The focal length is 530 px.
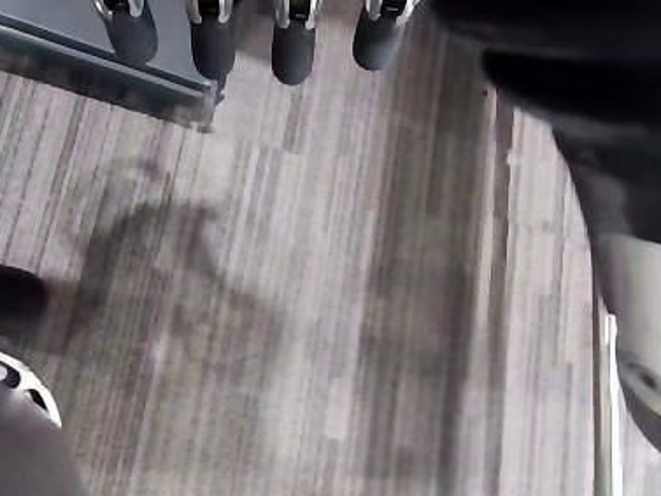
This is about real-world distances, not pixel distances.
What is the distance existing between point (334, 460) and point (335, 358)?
12.1 cm

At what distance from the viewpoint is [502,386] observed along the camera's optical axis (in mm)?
829

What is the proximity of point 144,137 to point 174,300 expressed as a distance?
0.627 ft

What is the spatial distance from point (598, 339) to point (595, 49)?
0.734m

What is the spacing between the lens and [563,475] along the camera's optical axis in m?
0.874

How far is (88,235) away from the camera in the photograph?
0.564 m

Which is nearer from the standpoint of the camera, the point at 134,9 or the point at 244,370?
the point at 134,9

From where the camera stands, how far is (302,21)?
151 mm

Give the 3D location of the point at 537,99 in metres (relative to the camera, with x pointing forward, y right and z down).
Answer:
(0.084, 0.031, -0.023)

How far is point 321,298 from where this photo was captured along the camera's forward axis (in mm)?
695

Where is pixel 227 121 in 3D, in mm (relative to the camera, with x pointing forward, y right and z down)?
(643, -126, -156)

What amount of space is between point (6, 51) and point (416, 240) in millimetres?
559

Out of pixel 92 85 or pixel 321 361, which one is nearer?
pixel 92 85

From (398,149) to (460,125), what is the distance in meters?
0.122

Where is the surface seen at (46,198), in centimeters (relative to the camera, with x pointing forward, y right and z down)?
(54.4, -30.2, -5.1)

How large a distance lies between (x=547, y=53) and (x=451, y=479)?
787 mm

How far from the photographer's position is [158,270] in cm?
60.0

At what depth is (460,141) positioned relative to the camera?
81.8 cm

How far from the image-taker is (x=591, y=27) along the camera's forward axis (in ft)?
0.218

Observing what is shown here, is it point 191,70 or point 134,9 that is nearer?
point 134,9

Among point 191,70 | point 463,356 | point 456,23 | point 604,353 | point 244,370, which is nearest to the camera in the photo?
point 456,23

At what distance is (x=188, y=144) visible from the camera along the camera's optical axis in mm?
619

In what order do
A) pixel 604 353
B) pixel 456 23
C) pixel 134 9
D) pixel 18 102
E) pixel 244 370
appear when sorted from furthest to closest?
pixel 604 353
pixel 244 370
pixel 18 102
pixel 134 9
pixel 456 23
